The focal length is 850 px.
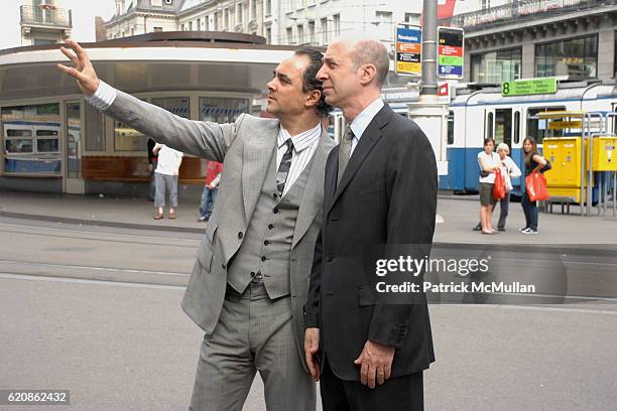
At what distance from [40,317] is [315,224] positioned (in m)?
4.94

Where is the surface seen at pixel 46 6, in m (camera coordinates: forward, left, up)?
(62.12, 19.20, 14.62)

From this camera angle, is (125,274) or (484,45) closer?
(125,274)

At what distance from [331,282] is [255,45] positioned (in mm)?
16048

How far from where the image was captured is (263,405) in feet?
16.6

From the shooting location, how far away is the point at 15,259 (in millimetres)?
11312

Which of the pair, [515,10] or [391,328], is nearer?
[391,328]

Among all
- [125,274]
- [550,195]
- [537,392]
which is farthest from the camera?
[550,195]

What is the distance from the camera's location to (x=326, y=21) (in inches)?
2432

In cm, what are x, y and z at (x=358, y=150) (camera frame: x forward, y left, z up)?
(283, -17, 18)

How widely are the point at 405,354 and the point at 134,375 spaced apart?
3.26 m

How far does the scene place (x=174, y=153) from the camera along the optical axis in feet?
53.8

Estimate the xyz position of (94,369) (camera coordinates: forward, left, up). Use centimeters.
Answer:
(570, 144, -110)

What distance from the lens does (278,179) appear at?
3.21m

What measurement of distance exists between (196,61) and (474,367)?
44.0ft

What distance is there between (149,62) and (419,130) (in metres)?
16.3

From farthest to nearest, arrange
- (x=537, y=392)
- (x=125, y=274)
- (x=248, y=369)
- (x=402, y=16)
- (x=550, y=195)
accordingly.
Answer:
(x=402, y=16) → (x=550, y=195) → (x=125, y=274) → (x=537, y=392) → (x=248, y=369)

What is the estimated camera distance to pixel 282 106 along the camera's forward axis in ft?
10.5

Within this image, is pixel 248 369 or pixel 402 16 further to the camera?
pixel 402 16

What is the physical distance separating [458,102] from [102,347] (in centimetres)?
2107

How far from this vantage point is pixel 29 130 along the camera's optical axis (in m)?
24.8

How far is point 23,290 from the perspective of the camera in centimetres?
877

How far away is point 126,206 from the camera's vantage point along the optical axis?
20062 mm
